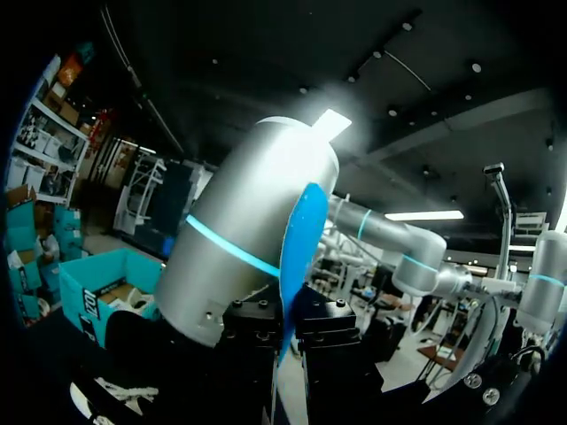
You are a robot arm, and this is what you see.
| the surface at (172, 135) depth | 3.87 metres |
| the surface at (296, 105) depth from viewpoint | 2.33 metres |
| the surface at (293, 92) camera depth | 2.09 metres |
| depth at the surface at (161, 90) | 2.24 metres |
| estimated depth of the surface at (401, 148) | 2.05 metres |
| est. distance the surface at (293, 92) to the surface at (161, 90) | 2.51 metres |
